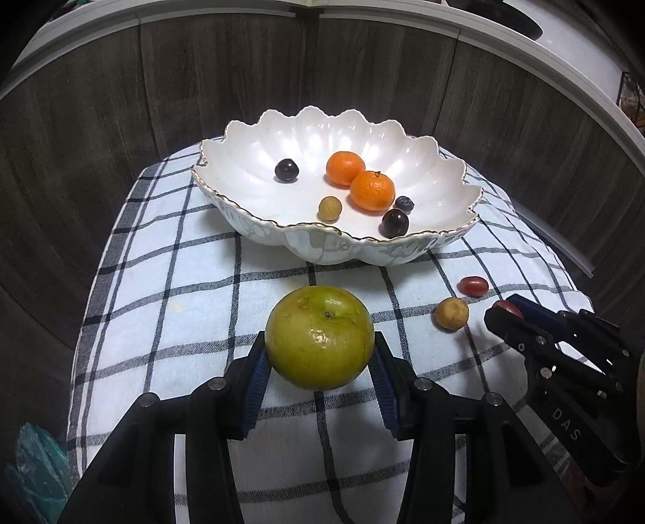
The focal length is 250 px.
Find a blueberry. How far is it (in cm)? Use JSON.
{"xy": [402, 202], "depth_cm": 24.6}
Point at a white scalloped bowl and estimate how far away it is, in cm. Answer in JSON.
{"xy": [272, 211], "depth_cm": 23.4}
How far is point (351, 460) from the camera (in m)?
0.114
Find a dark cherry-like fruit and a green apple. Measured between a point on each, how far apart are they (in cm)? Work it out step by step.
Dark cherry-like fruit: pixel (395, 222), depth ≈ 21.2 cm
Green apple: pixel (319, 333), depth ≈ 8.9 cm
Offset in the image plane ≈ 9.6 cm
Depth offset = 21.2 - 8.9 = 12.3 cm
Total distance = sqrt(offset in the image plane^2 + depth offset^2) = sqrt(9.6^2 + 12.3^2) = 15.6 cm
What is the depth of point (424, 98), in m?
0.415
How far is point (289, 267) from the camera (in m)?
0.203
